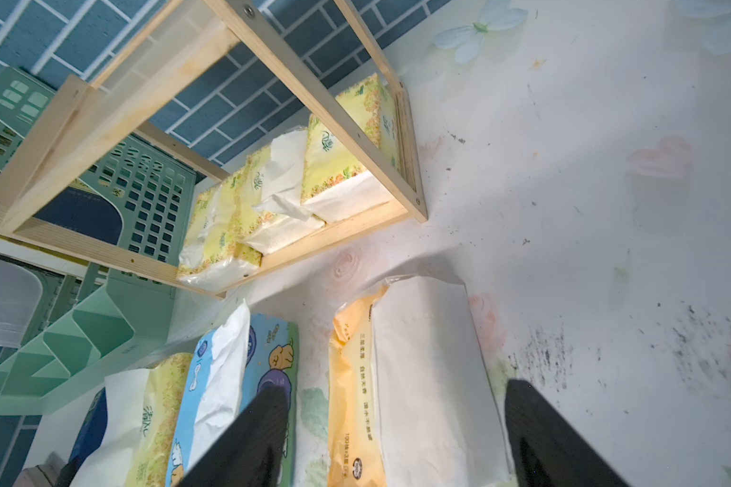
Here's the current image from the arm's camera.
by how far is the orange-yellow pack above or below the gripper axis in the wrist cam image Down 15.6cm.
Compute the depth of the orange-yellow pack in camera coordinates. About 21.8cm.
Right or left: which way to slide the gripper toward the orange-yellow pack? Left.
